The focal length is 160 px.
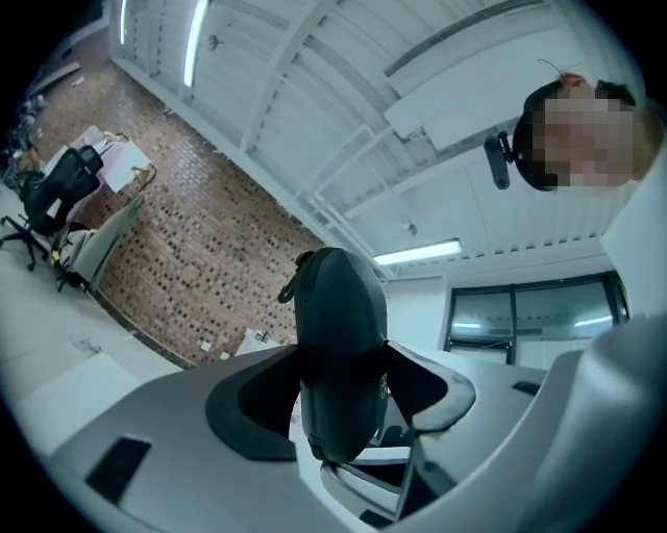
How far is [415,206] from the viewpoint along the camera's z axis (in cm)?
181.8

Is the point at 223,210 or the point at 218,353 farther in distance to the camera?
the point at 223,210

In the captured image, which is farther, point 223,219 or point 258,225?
point 258,225

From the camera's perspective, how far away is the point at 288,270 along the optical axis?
82.96 inches

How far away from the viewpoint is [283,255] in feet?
6.90

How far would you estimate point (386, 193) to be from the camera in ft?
5.44

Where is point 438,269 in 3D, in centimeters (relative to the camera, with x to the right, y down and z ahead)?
(165.8, 4.1, 241.8)

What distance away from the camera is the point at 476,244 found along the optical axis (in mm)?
1782

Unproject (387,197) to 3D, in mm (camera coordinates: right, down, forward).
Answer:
(545, -803, 1696)

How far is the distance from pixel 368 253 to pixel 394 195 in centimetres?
112.9

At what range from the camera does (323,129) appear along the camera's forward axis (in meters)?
1.46

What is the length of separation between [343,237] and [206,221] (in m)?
2.03

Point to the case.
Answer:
[339, 354]

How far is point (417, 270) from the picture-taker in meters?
2.72

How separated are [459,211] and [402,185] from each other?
0.79 metres

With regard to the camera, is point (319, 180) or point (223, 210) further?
point (319, 180)

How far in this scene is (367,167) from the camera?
1.67m

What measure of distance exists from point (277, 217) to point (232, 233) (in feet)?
2.17
